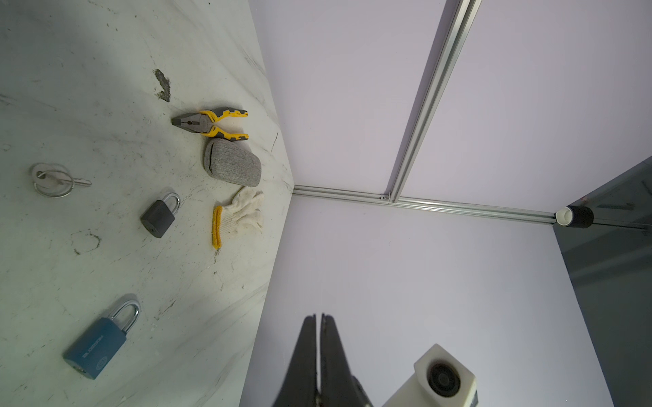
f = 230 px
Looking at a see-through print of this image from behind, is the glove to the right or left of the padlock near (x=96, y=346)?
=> Left
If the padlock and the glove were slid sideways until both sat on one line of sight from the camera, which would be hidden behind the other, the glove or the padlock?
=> The glove
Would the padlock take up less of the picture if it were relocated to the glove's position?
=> Yes
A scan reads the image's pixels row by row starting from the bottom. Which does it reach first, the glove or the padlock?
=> The padlock
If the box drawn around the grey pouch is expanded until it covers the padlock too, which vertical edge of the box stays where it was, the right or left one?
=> Right
